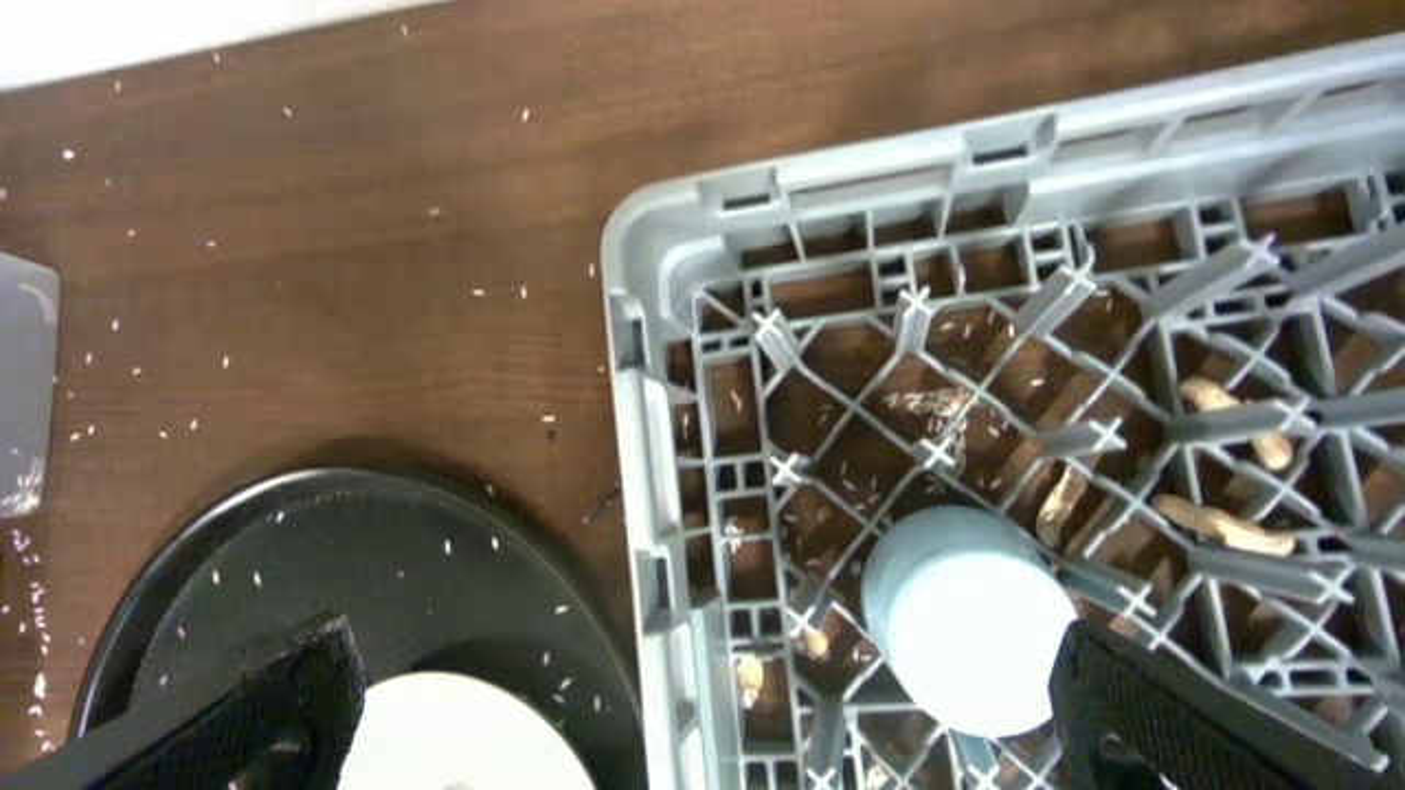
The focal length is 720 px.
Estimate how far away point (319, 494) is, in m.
0.404
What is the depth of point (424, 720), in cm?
36.5
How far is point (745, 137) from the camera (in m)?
0.373
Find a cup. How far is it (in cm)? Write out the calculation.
Pixel: (967, 615)
Edges: (894, 673), (1050, 571)
Size in pixels = √((1050 - 894)² + (673 - 571)²) = 186 px
True size ≈ 5.7 cm
Depth = focal length × true size / size in pixels = 720 × 5.7 / 186 = 22.1 cm
